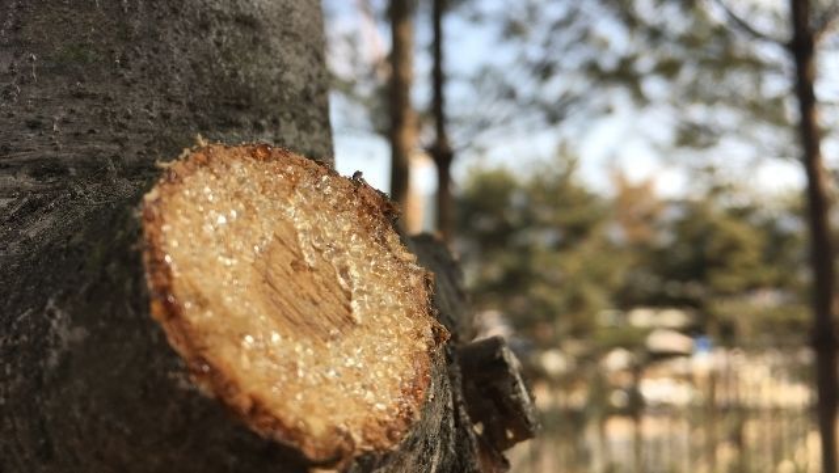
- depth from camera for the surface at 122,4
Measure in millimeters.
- 293 millimeters
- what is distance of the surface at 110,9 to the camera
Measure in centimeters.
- 29.3 centimeters
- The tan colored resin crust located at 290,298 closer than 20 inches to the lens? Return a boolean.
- true
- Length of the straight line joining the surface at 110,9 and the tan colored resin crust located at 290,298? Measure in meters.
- 0.076 meters
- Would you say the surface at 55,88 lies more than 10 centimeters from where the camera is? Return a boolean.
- true
